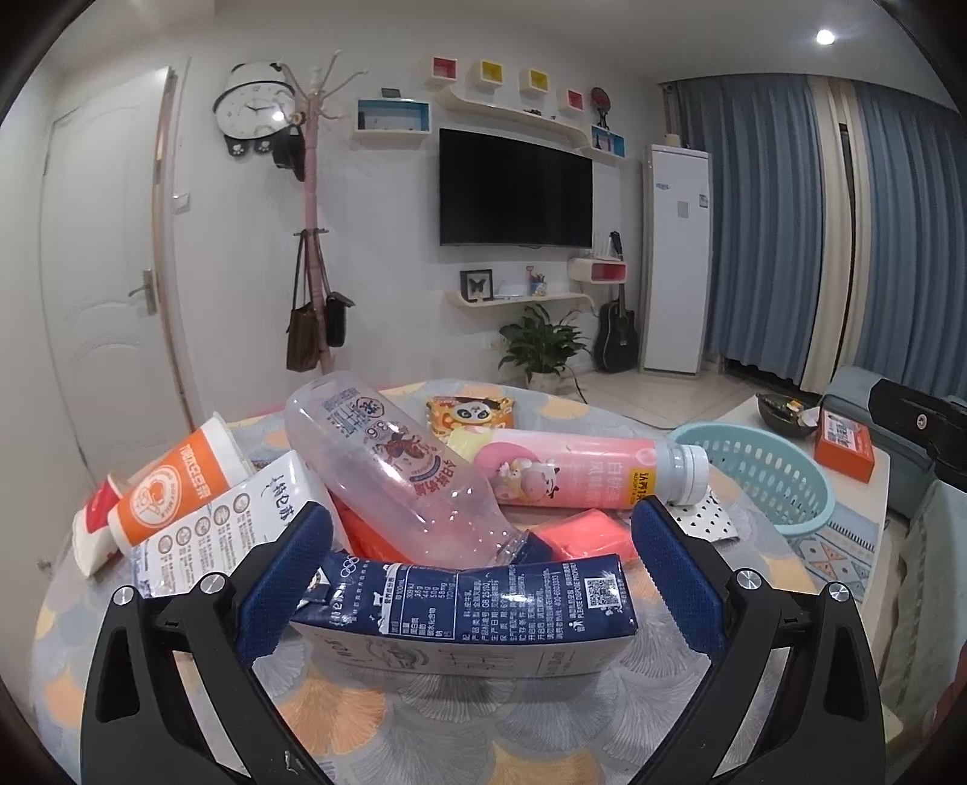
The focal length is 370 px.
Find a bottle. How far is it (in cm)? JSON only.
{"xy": [421, 497], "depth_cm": 16.3}
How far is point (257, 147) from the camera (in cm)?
109.6
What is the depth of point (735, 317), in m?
2.27
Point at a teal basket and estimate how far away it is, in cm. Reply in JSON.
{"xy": [780, 478], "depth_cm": 43.1}
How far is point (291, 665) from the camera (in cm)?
12.8
